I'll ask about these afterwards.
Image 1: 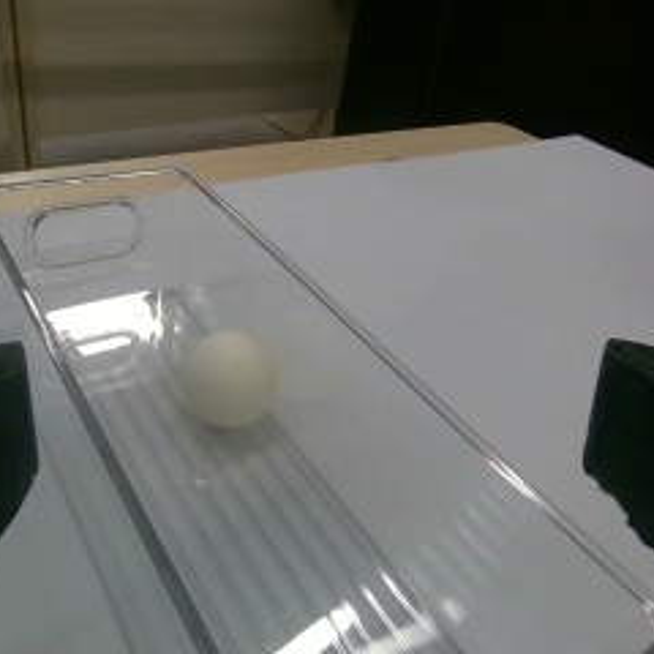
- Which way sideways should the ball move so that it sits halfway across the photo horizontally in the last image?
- right
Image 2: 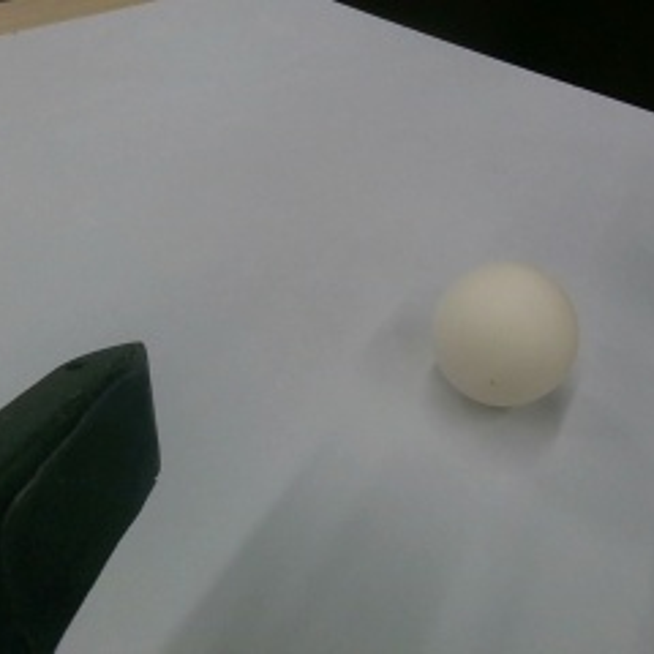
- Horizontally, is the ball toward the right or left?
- right
